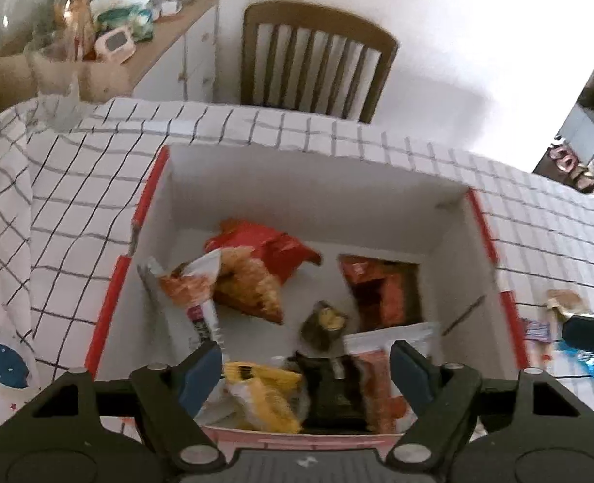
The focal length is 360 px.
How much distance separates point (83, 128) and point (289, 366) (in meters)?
0.420

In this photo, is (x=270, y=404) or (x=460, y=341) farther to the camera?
(x=460, y=341)

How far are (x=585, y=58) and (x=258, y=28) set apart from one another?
107.6 centimetres

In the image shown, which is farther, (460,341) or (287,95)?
(287,95)

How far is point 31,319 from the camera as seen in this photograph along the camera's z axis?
0.261m

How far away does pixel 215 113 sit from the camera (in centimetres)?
47.5

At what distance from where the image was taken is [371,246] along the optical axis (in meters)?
0.358

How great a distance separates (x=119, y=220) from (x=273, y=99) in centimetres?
85.5

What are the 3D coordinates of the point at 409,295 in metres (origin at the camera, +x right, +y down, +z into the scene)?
(0.086, 0.040, 0.265)

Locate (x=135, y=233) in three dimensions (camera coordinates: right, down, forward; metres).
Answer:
(-0.106, -0.007, 0.222)

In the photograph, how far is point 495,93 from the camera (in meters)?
1.005

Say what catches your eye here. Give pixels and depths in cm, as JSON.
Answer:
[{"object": "red bag", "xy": [267, 241], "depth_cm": 27.2}, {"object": "wooden chair", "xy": [318, 69], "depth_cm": 98.2}, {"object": "yellow packet", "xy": [264, 386], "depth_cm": 22.0}, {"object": "white cardboard box", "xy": [310, 190], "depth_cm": 30.8}, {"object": "small dark round snack", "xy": [325, 323], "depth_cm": 27.6}, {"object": "orange-brown bag", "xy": [381, 289], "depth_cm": 26.9}]

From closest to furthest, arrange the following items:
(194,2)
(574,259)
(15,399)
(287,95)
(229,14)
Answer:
(15,399), (574,259), (194,2), (229,14), (287,95)

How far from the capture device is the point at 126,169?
39.0 centimetres

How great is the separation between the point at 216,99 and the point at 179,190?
916 millimetres

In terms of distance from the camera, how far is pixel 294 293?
31.7 cm

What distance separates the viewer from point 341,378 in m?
0.247

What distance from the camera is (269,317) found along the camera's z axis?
26.1 centimetres
